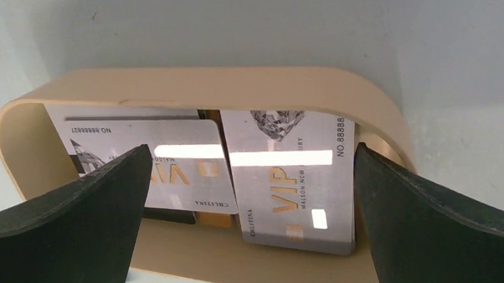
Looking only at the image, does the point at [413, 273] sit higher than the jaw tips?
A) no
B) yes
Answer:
A) no
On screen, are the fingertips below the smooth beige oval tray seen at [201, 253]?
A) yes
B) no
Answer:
B) no
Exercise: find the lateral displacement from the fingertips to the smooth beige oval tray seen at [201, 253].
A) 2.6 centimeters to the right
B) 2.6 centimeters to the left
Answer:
B) 2.6 centimeters to the left
